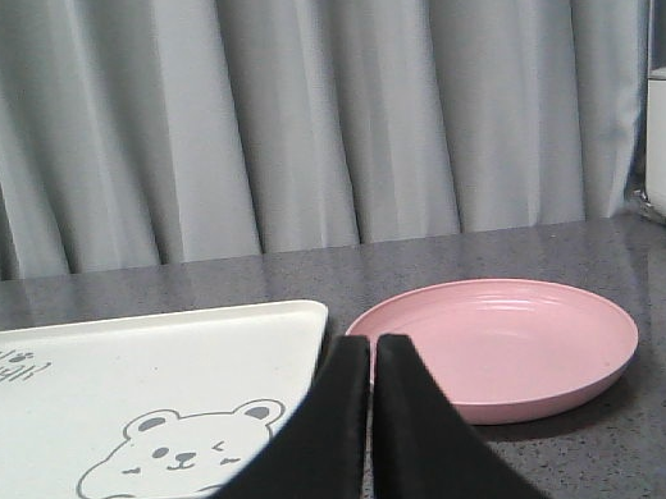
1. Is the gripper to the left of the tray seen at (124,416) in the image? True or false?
False.
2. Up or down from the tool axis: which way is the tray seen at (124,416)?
down
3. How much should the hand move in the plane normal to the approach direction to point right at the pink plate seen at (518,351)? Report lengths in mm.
107 right; 179 down
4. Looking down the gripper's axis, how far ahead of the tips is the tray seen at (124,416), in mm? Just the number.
261
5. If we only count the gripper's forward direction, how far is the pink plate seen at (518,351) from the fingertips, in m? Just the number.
0.291
